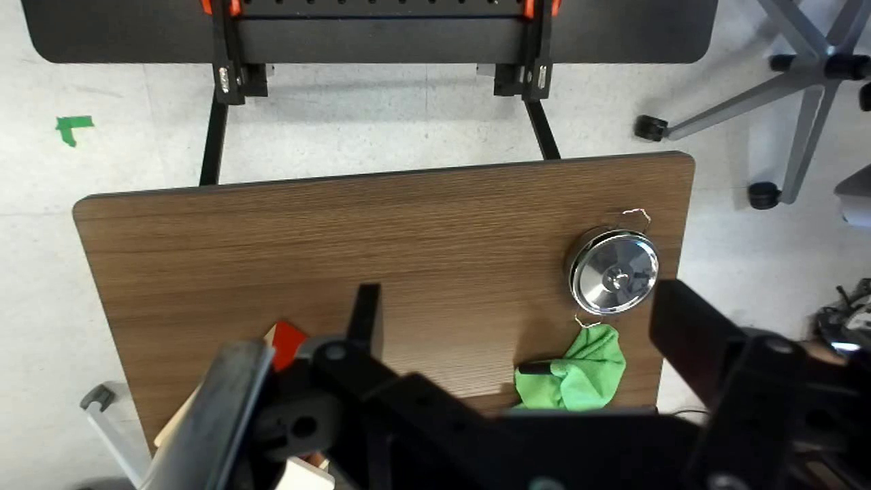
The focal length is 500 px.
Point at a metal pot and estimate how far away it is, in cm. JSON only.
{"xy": [612, 260], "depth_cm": 53.5}
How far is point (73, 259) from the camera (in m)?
1.26
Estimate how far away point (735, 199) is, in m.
1.49
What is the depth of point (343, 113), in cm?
119.5
